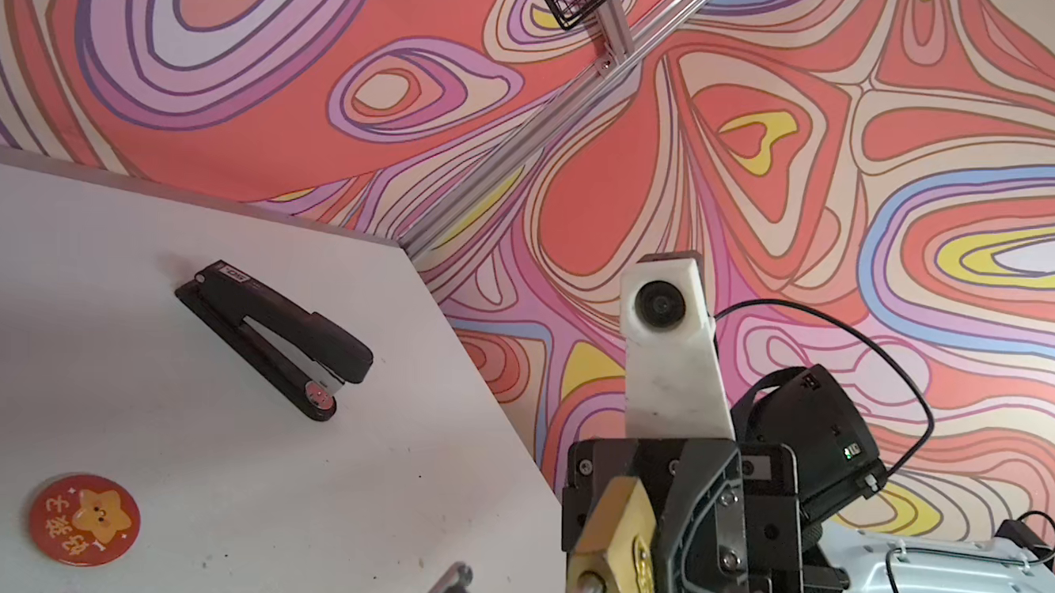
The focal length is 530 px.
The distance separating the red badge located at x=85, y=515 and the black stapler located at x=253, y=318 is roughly 7.4 inches.
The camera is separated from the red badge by 11.3 inches.
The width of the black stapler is 2.4 inches.
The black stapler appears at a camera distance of 17.5 inches.
